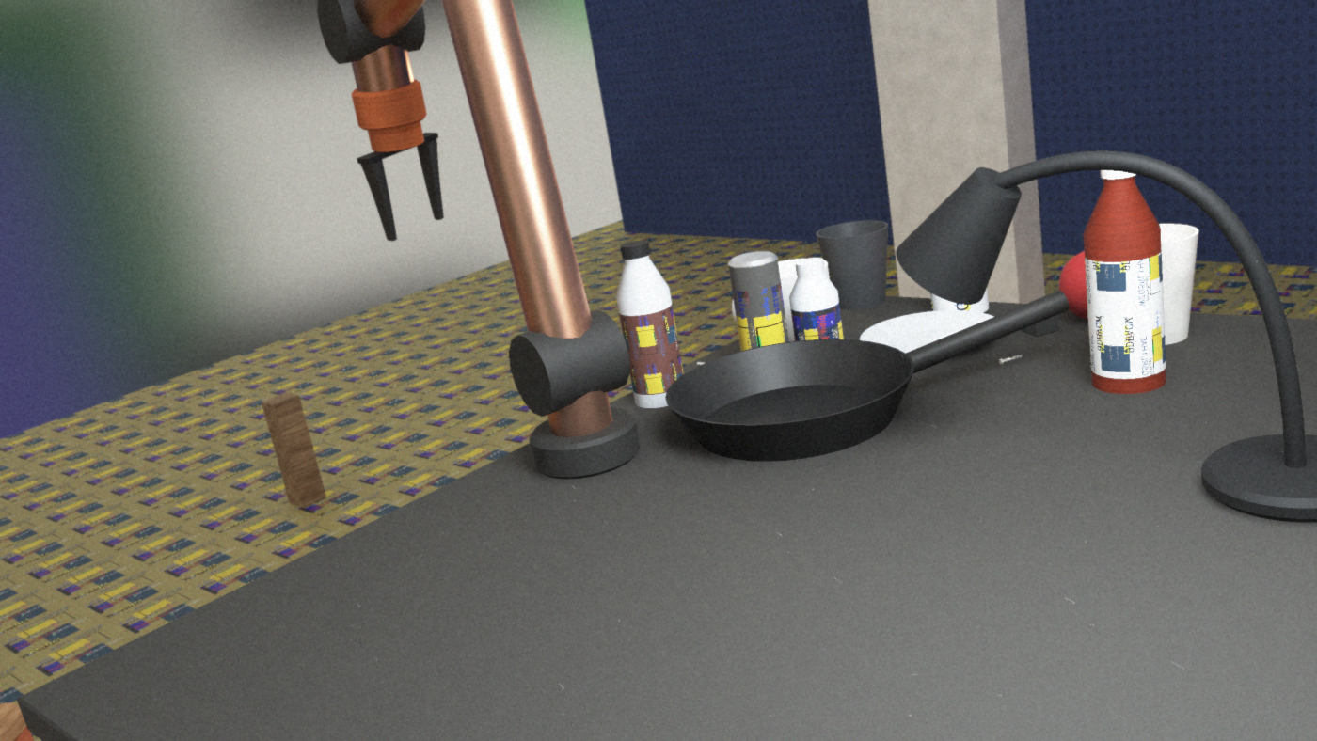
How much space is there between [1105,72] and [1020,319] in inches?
147.08

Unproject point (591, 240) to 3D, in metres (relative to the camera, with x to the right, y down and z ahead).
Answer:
(-0.383, -0.743, 6.828)

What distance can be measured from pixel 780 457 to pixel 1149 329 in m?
0.35

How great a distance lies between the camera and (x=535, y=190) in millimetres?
1076

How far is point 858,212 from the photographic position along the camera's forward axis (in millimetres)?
5581

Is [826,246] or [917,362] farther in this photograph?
[826,246]

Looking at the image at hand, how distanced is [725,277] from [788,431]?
4413 mm

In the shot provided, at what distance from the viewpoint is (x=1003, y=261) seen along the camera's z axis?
3.80m

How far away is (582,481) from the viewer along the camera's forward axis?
3.642ft

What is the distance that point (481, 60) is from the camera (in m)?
1.05

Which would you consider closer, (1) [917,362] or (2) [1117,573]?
(2) [1117,573]

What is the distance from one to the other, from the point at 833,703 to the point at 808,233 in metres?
5.25

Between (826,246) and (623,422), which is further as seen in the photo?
(826,246)

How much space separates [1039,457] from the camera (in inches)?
39.25

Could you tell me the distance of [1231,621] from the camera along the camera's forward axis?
727mm

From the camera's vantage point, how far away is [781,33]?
5.57m

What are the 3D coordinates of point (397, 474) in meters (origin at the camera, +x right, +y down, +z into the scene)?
(-0.805, 0.321, 3.694)
